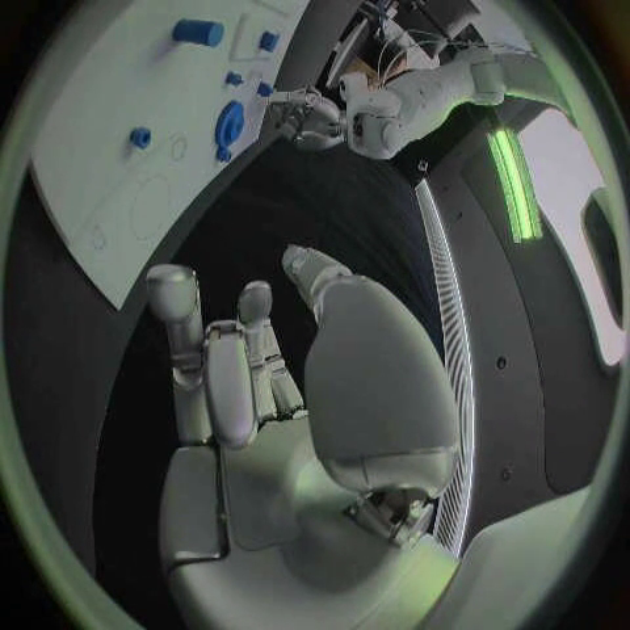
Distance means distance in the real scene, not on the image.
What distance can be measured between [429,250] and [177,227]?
2.265m

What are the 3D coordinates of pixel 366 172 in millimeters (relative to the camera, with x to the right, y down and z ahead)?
(573, -1137, 1500)

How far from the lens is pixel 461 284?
123.5 cm

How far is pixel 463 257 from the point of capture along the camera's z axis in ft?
4.213

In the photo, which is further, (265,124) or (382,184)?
(382,184)

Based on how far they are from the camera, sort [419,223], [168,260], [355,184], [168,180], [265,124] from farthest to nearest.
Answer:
[419,223] → [355,184] → [265,124] → [168,260] → [168,180]

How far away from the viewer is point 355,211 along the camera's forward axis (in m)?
1.117

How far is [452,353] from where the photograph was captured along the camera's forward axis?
1113mm

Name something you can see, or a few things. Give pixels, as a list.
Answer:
- board (120, 223)

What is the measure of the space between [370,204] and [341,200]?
1.179ft

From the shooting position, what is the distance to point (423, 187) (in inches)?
89.92

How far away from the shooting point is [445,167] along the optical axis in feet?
6.272

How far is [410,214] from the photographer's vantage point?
175.0cm

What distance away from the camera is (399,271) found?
1181mm

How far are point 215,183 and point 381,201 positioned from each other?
1.555m

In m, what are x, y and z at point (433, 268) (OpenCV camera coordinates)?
(1.311, -0.394, 1.579)

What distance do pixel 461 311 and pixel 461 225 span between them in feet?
2.915
